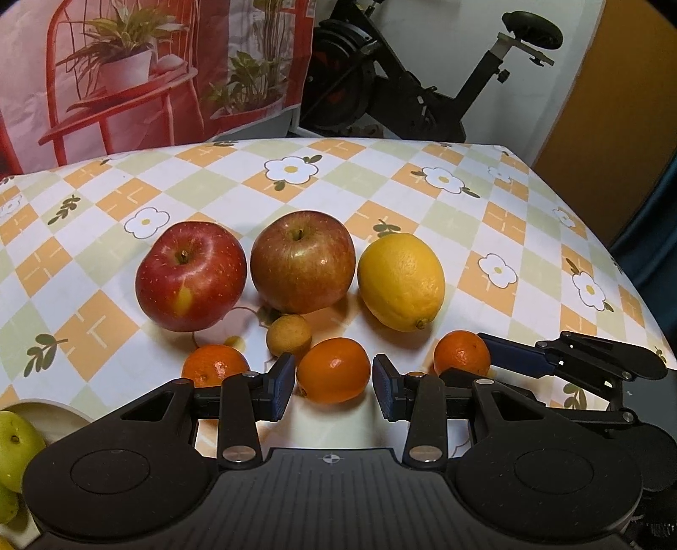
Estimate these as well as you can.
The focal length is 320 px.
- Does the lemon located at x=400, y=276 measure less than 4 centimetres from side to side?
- Nope.
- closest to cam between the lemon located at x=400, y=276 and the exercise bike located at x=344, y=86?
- The lemon.
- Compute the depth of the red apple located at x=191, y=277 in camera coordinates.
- 15.1 centimetres.
